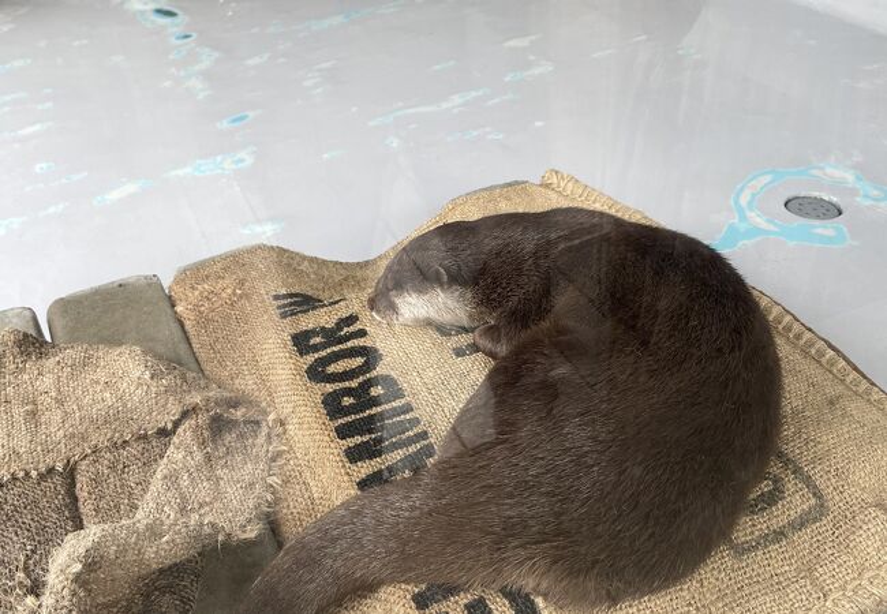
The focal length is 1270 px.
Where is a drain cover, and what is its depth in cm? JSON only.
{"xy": [813, 208], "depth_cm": 213.9}
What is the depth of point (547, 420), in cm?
148.3
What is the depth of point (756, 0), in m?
2.894
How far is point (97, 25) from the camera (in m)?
2.942
